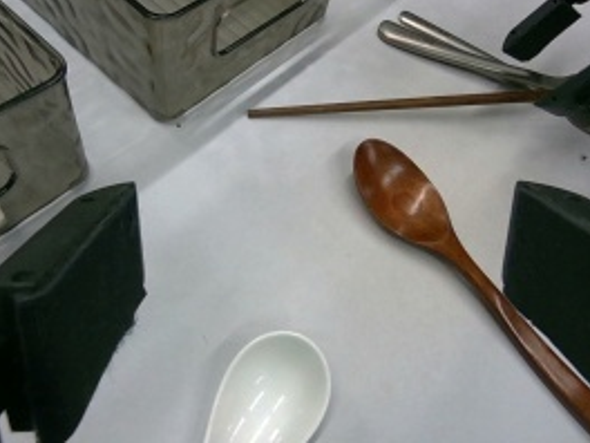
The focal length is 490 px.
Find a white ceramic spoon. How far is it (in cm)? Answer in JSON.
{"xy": [271, 403], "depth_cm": 19.6}
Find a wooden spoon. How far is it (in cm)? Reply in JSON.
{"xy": [398, 193], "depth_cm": 25.1}
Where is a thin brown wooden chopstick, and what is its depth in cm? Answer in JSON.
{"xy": [510, 97], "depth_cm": 30.8}
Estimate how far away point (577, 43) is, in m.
0.374
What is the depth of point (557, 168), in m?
0.304
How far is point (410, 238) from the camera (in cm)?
24.8
